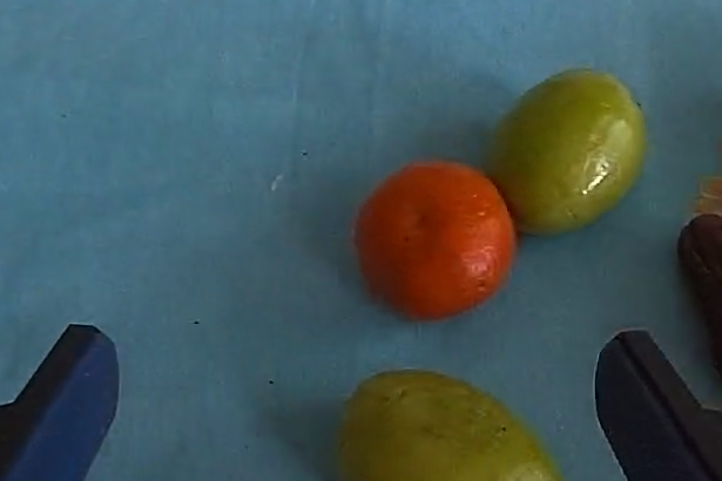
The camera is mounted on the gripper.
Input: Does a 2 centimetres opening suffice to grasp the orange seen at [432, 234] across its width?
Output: no
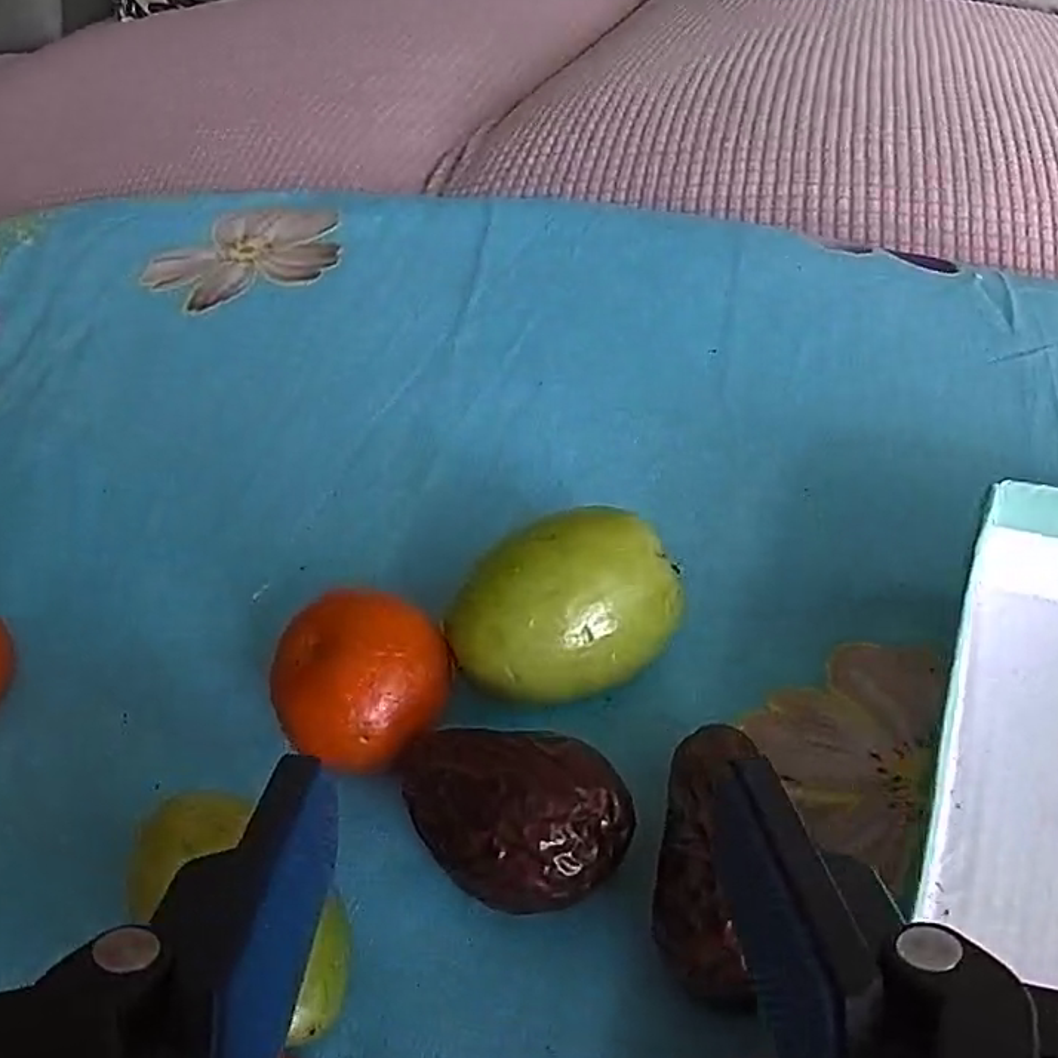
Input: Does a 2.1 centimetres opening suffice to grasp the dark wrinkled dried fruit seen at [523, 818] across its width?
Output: no
